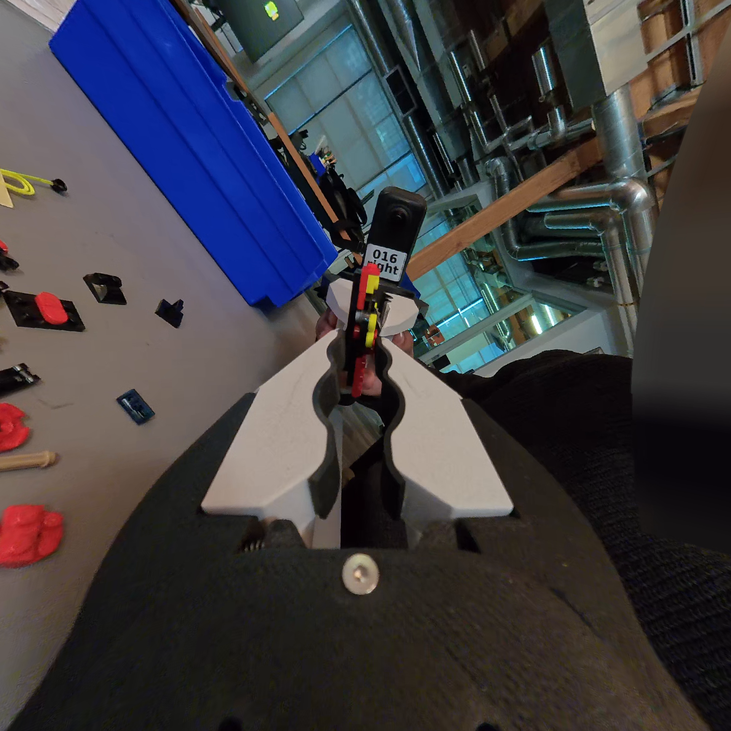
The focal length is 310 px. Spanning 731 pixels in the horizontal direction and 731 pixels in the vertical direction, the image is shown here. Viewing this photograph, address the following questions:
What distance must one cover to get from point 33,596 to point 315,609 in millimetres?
108

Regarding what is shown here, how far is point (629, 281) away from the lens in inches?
96.48

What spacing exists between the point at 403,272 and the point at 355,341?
18.8cm

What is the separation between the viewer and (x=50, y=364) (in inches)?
5.13

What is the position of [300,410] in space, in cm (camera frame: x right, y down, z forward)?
(-1.9, 1.3, 8.9)

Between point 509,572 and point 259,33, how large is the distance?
6389mm

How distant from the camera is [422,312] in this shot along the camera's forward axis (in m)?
0.242

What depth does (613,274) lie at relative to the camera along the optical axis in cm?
248.7

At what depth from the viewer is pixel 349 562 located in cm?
5.2

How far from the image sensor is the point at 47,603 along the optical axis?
94mm

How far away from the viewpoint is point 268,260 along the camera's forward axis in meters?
0.317

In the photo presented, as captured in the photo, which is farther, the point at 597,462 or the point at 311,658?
the point at 597,462

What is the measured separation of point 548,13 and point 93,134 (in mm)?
3019

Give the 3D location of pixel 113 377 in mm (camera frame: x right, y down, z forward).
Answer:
(-126, 6, 153)

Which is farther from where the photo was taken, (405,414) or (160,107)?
(160,107)

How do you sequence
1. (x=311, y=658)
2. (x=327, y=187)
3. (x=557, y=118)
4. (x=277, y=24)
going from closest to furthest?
(x=311, y=658), (x=327, y=187), (x=557, y=118), (x=277, y=24)

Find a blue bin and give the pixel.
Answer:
(190, 138)

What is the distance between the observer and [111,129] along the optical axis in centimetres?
28.2
